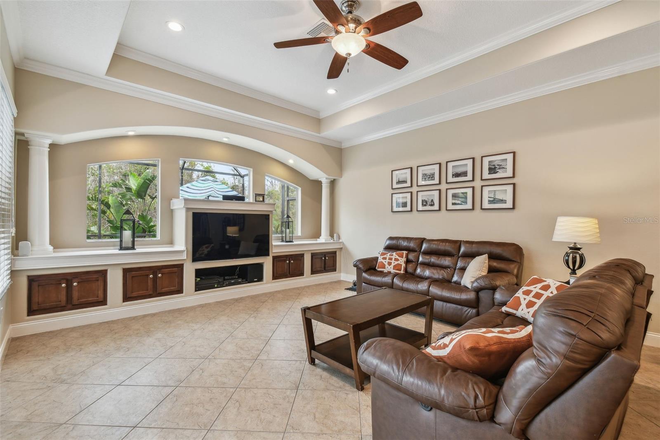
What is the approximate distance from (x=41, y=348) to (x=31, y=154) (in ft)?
7.20

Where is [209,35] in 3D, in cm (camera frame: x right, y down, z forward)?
(-134, -205, 341)

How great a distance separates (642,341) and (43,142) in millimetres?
5361

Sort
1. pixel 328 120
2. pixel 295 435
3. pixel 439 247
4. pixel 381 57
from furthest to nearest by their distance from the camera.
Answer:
pixel 328 120 > pixel 439 247 > pixel 381 57 > pixel 295 435

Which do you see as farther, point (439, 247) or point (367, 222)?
point (367, 222)

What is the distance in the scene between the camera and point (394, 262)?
15.8 ft

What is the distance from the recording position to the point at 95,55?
324cm

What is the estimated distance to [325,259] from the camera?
635cm

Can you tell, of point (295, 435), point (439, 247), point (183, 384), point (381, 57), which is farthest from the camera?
point (439, 247)

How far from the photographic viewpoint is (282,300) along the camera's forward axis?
494cm

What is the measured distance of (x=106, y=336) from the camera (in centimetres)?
335

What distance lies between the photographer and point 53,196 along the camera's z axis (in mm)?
4004

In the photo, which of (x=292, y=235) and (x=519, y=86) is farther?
(x=292, y=235)

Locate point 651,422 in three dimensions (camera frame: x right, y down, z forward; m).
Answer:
(2.08, 1.31, 1.98)

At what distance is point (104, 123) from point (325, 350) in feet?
12.5

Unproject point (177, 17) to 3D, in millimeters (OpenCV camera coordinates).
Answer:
(-1539, -2044, 3105)

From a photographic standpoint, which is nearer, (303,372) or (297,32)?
(303,372)

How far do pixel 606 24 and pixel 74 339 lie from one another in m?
6.09

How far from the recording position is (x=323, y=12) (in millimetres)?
2549

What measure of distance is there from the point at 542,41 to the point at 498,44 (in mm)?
424

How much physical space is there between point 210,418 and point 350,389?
100 centimetres

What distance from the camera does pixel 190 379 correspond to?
248 centimetres

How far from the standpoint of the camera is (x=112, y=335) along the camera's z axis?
11.1ft
